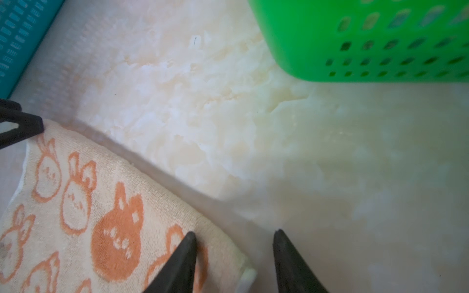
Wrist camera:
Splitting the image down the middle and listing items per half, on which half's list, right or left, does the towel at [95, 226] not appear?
Right.
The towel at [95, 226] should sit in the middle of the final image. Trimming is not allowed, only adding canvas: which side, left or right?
Left.
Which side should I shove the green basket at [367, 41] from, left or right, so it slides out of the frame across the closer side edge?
Left.
